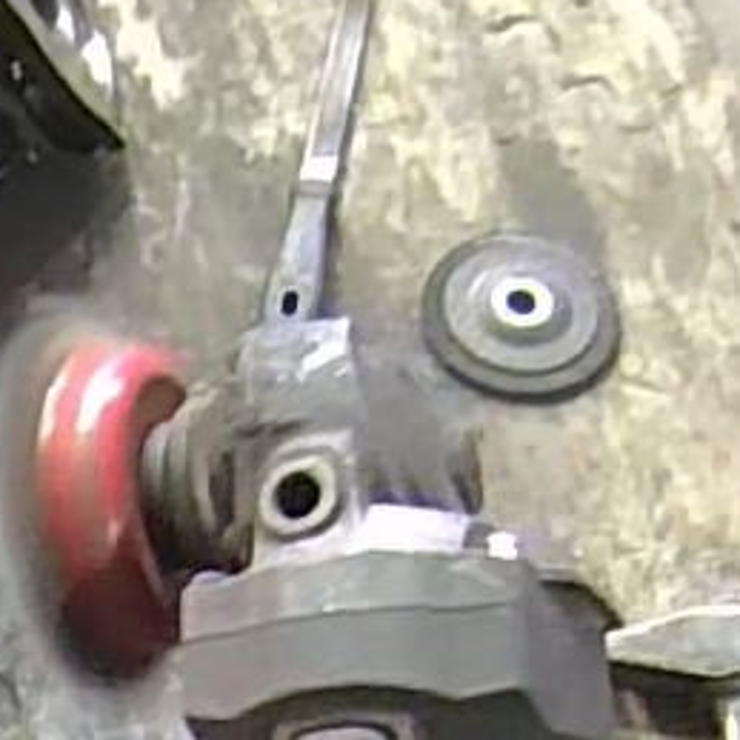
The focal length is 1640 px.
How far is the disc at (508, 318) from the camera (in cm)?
81.4
